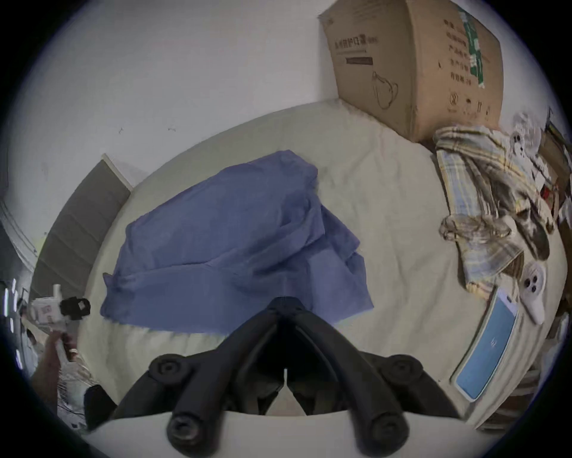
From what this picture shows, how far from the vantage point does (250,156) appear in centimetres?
45.6

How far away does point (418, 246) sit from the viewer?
0.184 meters

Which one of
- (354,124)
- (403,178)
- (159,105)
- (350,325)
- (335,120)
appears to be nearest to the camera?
(350,325)

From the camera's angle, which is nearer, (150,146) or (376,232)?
(376,232)

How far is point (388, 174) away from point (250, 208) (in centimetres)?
26.2

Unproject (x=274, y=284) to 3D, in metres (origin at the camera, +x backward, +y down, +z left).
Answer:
(-0.189, 0.064, 0.013)

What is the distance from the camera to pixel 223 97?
64.6 cm

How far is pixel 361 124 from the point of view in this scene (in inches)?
16.60

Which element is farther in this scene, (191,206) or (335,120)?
(335,120)

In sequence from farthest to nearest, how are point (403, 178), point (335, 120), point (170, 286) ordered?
point (335, 120)
point (403, 178)
point (170, 286)

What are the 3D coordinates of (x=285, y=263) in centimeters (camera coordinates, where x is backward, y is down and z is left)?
(-20.4, 4.2, 0.1)

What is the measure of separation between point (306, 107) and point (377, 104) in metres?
0.365

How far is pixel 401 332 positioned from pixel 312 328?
0.500 feet

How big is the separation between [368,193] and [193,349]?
36.8cm

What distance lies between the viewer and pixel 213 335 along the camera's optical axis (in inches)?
7.09

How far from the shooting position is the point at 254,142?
52.0 centimetres

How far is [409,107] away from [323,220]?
0.397 meters

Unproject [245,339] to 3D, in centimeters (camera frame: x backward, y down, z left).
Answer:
(-6.2, 4.7, 1.7)

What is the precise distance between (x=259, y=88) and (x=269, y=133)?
37.9 cm

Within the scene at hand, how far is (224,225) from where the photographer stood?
10.59 inches

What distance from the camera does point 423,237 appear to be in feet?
0.616

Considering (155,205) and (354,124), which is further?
(155,205)

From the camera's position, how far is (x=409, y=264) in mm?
177
